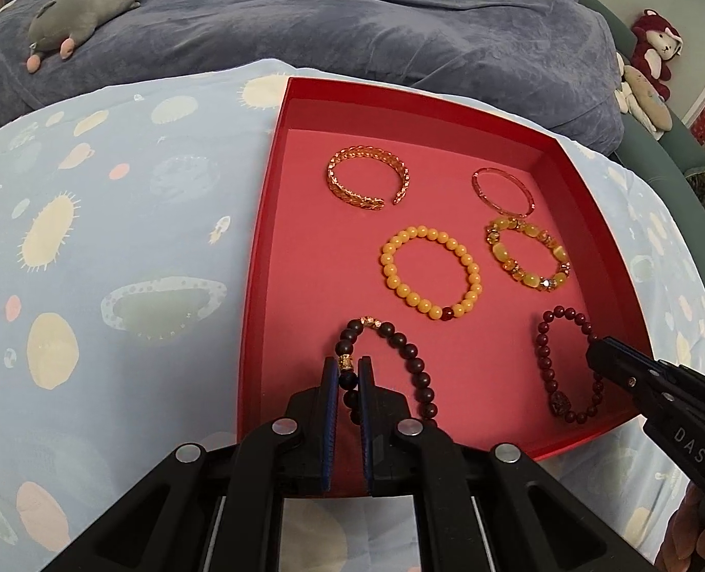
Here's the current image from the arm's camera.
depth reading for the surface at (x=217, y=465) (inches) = 2.6
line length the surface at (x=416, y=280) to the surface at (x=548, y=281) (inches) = 4.1
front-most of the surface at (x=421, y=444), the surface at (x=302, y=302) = surface at (x=421, y=444)
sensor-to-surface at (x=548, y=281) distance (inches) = 7.7
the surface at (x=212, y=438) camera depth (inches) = 4.8
